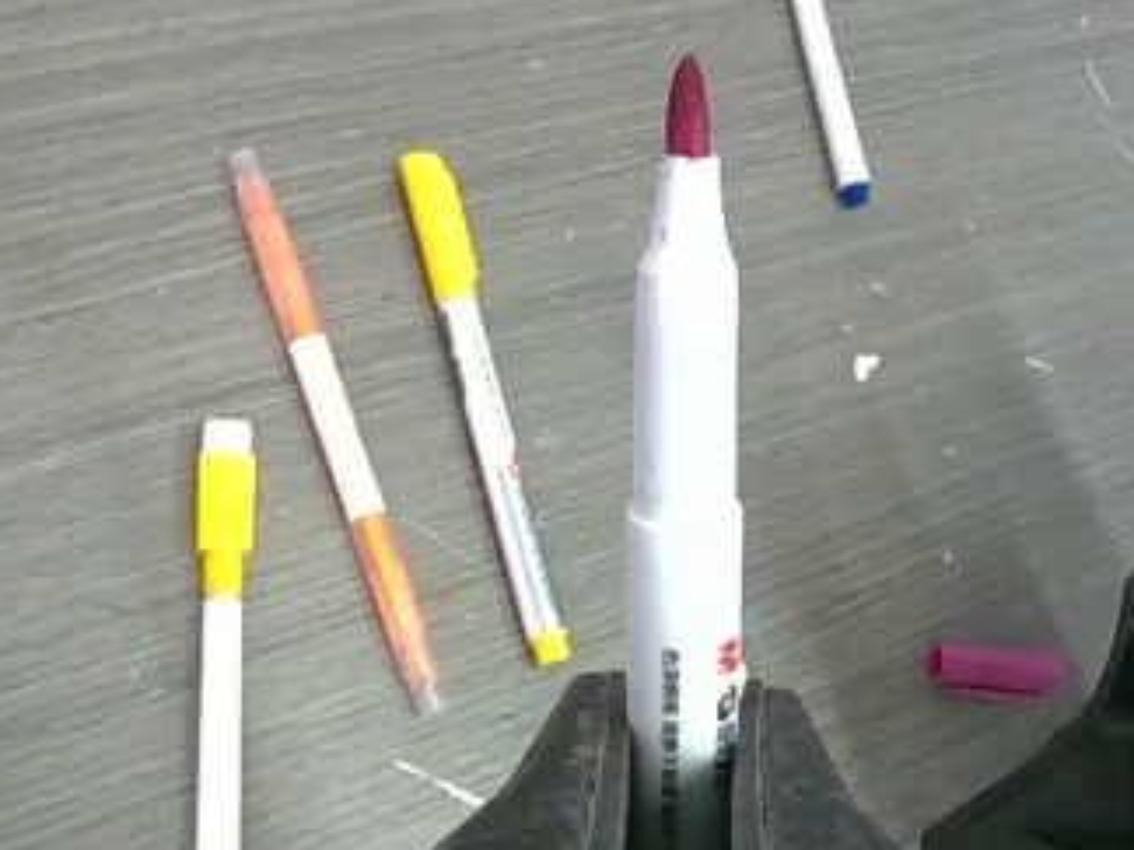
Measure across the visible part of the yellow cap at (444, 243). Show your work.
True size ≈ 4.0 cm
Opposite edges: (422, 152), (458, 295)
Size in the image = √((458 − 422)² + (295 − 152)²) = 147 px
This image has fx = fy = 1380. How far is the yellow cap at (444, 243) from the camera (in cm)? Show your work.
Depth = focal length × true size ÷ size in the image = 1380 × 4.0 ÷ 147 = 37.6 cm
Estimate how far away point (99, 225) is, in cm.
34.1
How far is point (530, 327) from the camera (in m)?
0.38
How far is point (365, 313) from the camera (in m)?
0.36
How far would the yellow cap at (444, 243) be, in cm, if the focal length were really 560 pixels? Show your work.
Depth = focal length × true size ÷ size in the image = 560 × 4.0 ÷ 147 = 15.2 cm
